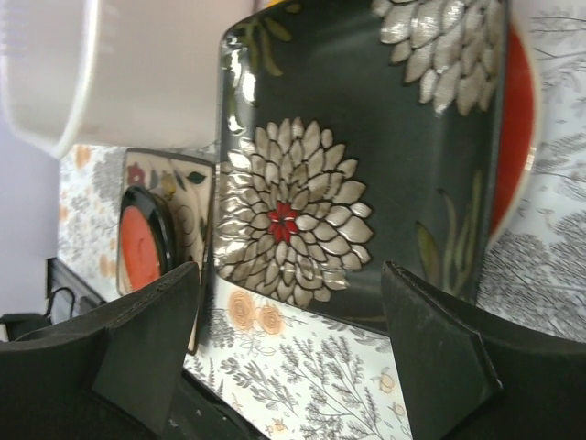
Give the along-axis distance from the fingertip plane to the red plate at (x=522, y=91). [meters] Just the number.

0.077

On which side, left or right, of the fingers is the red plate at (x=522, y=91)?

right

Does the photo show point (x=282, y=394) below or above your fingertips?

below

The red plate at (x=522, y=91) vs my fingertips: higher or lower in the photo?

higher

